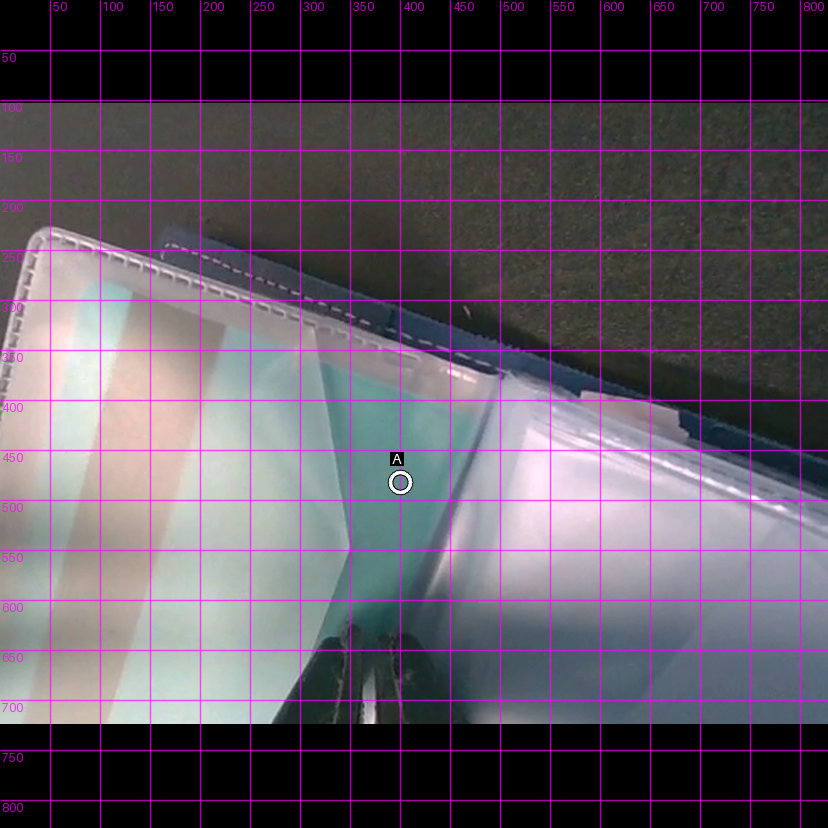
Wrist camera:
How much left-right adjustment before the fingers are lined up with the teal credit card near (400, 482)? Right 0.4 centimetres.
